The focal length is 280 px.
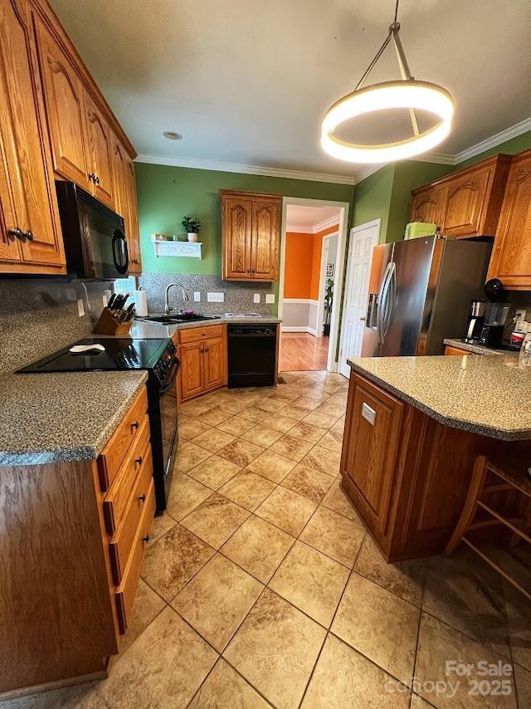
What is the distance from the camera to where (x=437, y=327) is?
2.50 metres

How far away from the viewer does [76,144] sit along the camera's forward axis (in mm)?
1475

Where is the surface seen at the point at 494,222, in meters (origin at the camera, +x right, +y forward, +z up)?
(1.92, 2.35, 1.10)

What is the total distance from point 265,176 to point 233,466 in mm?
3415

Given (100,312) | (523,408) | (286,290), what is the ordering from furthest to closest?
(286,290) → (100,312) → (523,408)

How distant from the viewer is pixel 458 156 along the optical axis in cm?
300

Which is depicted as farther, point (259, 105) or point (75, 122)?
point (259, 105)

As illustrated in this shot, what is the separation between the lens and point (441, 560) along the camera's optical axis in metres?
1.41

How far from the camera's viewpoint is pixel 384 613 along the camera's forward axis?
1.18 metres

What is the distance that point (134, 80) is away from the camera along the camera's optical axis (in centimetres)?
199

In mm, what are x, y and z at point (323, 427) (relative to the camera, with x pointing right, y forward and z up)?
(556, 2668, -690)

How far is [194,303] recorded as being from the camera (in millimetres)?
3656

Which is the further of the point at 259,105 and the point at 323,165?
the point at 323,165

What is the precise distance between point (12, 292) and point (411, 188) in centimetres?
369

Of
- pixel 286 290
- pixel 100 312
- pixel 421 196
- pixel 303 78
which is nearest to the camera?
pixel 303 78

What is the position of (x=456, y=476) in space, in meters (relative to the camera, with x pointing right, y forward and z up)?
(0.90, 1.32, -0.57)

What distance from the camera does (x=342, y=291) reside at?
4160 mm

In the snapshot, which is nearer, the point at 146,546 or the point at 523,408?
the point at 523,408

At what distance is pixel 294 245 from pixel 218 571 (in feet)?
22.9

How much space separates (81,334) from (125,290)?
1.28 metres

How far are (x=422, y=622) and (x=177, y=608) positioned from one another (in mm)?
1013

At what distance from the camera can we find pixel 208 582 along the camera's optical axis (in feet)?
4.23

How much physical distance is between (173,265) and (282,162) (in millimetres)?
1781
